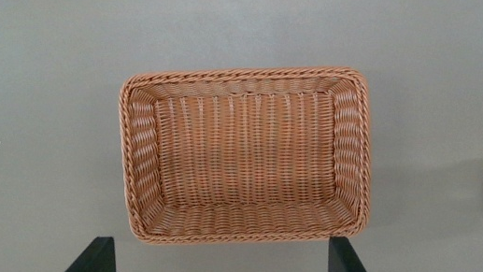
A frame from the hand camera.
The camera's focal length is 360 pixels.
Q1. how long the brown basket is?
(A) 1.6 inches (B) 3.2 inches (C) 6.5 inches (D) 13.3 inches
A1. (D)

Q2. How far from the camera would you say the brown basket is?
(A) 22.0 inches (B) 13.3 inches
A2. (A)

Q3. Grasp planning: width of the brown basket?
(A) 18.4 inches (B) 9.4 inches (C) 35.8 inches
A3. (B)

